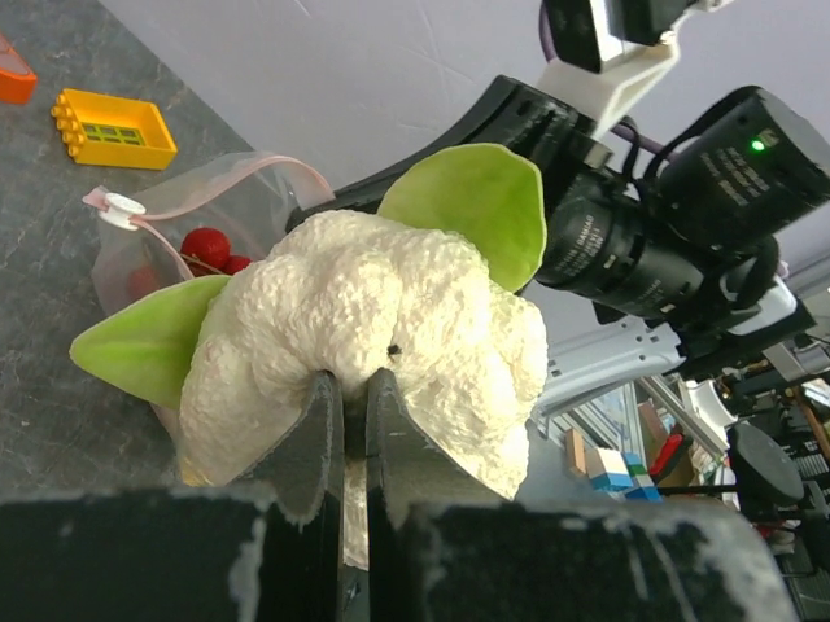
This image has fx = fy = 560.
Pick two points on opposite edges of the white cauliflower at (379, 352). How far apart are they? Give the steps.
Actual span ≈ 9.9 cm
Edge pixels: (199, 344), (546, 360)
Span in pixels = √((546 - 199)² + (360 - 344)²) = 347 px
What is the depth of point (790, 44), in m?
0.558
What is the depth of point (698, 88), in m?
0.601
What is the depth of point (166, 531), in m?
0.032
